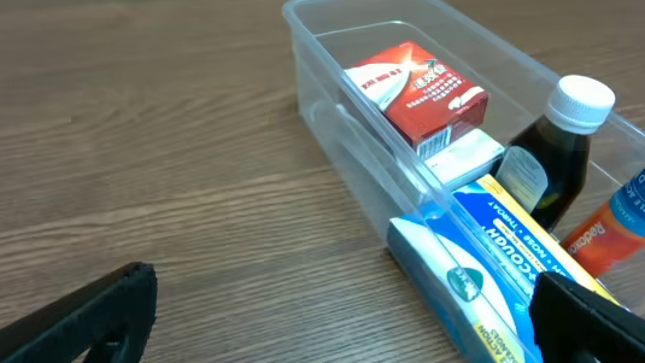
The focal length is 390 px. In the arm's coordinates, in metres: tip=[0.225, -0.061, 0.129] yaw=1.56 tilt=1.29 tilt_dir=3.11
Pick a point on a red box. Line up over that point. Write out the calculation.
Red box: pixel (420, 92)
Where the gripper would land: below the picture
Gap right in the picture ≈ 0.057 m
Gap up in the picture ≈ 0.180 m
Picture right, in the arm's axes = (cos(yaw), sin(yaw)) = (cos(1.56), sin(1.56)) = (0.011, 1.000)
Picture up, in the arm's axes = (-sin(yaw), cos(yaw)) = (-1.000, 0.011)
Move = gap right * picture right + gap up * picture up = 0.057 * (0.011, 1.000) + 0.180 * (-1.000, 0.011) = (-0.179, 0.059) m
Target = tip + move = (0.225, -0.061) + (-0.179, 0.059) = (0.046, -0.002) m
Distance to move = sqrt((-0.179)^2 + 0.059^2) = 0.188 m
Lined up already (within 0.02 m)? 0.188 >= 0.02, so no
